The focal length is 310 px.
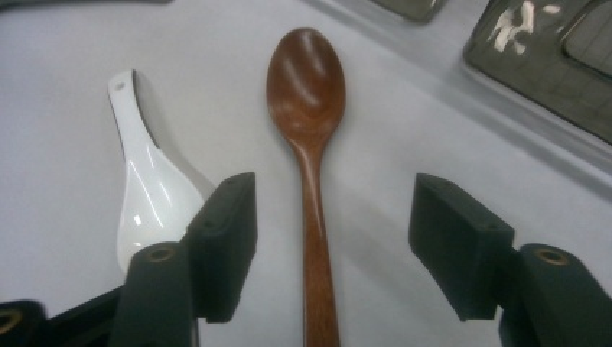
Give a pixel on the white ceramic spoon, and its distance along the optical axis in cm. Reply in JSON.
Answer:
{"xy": [149, 180], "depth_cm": 15.4}

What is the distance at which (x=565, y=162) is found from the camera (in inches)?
5.92

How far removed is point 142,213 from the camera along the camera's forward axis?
0.482 ft

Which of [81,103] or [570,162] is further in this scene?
[81,103]

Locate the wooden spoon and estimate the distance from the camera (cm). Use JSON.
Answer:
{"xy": [311, 145], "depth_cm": 15.3}

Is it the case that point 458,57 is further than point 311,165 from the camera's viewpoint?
Yes

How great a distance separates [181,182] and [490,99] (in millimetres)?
165

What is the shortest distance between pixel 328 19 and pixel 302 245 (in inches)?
5.47

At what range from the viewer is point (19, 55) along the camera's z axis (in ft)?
0.681

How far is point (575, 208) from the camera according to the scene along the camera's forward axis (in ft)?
0.467

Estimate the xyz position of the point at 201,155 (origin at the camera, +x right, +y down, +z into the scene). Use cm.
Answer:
(-5.6, -1.0, 16.9)

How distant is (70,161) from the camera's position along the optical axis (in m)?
0.175

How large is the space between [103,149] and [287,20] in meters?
0.134

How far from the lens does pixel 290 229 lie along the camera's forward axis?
0.495 ft

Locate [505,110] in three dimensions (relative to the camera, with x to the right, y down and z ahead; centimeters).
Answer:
(10.5, -3.3, 16.3)

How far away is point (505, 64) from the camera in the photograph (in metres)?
0.153

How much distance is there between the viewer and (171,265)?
0.060m

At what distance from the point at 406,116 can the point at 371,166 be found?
35 mm
